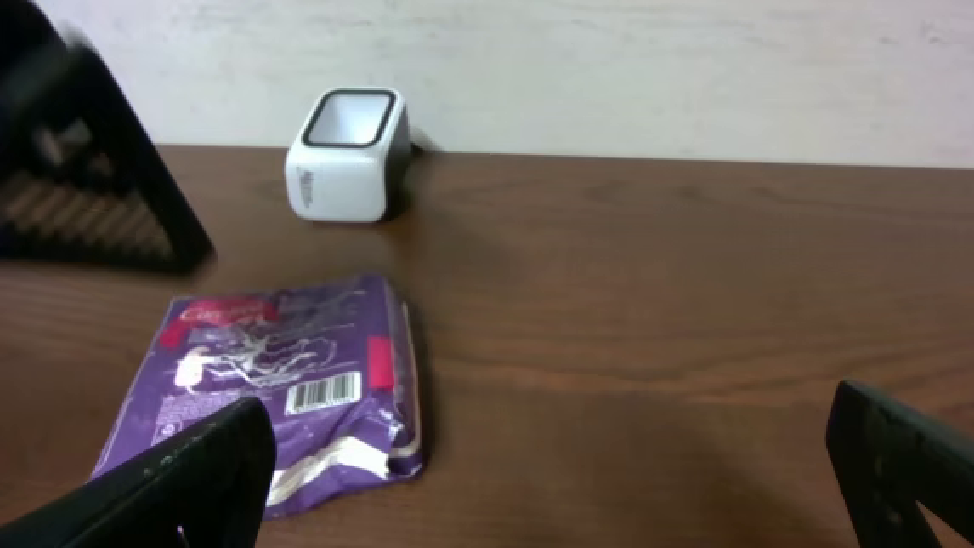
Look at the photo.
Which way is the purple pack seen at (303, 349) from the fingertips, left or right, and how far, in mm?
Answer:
115 millimeters to the left.
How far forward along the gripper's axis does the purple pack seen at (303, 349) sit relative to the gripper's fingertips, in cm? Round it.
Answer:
15 centimeters.
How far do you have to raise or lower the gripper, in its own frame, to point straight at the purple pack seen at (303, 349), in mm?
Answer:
87 millimeters down.
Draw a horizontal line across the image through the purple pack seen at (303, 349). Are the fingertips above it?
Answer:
No.
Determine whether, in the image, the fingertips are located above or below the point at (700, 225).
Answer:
Below.
